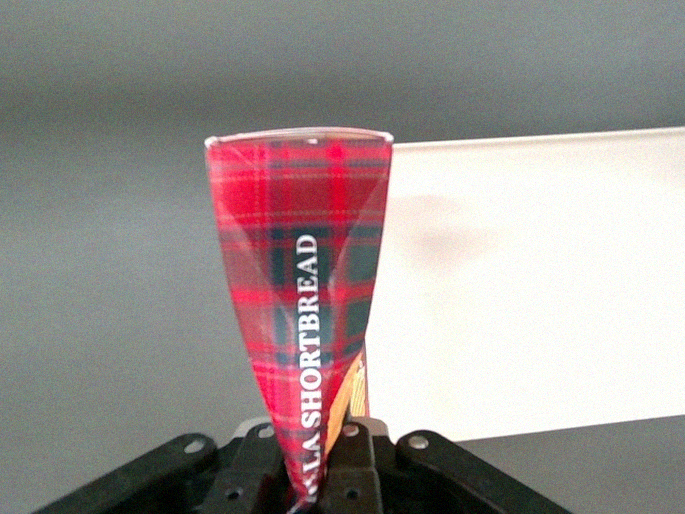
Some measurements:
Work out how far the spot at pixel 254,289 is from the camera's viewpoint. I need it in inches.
3.5

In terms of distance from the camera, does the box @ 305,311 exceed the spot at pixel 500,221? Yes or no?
No.

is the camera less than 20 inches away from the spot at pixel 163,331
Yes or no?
Yes.

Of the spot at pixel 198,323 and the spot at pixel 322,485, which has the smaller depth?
spot at pixel 322,485

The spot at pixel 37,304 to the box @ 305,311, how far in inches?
14.0

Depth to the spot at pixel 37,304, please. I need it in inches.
13.4

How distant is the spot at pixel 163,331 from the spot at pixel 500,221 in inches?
12.0

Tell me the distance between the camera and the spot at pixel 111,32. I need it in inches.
12.6

